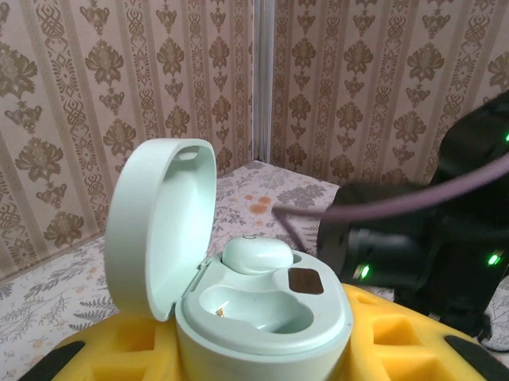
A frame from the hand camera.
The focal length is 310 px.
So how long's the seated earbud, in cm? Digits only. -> 2
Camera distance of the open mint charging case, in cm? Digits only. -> 7
